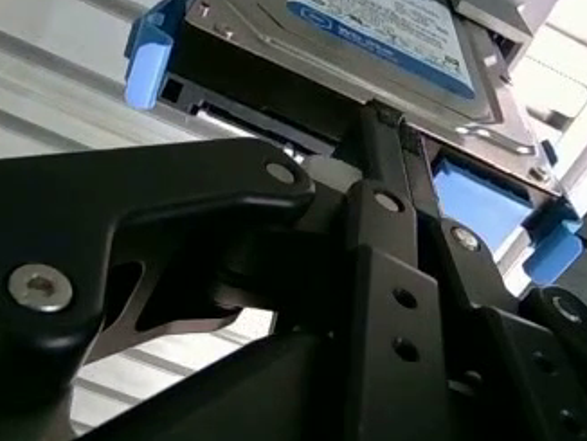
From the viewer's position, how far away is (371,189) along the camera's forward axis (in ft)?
0.397

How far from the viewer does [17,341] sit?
2.74 inches

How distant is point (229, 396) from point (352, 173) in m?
0.064

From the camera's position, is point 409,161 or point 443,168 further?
point 443,168

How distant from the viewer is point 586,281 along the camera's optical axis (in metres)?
1.393

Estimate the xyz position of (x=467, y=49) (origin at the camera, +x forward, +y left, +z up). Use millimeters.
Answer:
(234, -58, 57)

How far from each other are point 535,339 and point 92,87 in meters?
0.286

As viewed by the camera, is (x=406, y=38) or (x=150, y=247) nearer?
(x=150, y=247)

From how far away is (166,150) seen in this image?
4.16 inches

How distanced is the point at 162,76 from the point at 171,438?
0.353 ft

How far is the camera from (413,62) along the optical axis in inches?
7.87

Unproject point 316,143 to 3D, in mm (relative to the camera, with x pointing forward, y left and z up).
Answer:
(172, -6, 19)

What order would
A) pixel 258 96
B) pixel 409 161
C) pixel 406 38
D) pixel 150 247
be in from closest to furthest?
pixel 150 247
pixel 409 161
pixel 258 96
pixel 406 38

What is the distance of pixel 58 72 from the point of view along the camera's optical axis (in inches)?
13.24

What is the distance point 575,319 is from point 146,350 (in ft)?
1.152

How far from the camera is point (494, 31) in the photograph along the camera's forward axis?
0.268 metres

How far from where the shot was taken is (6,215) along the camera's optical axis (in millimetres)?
82
